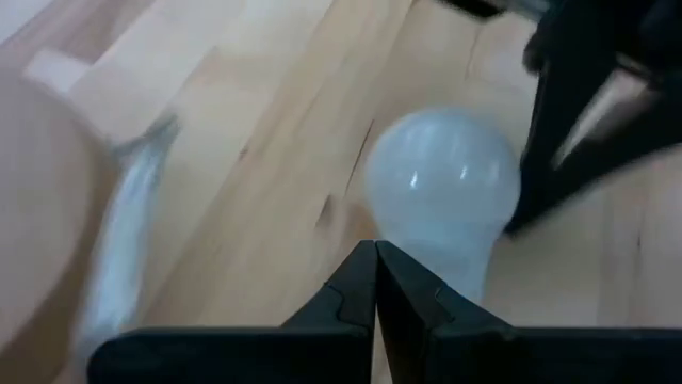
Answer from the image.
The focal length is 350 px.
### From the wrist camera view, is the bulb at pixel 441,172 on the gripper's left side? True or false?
False

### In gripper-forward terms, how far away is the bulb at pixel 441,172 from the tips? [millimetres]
30

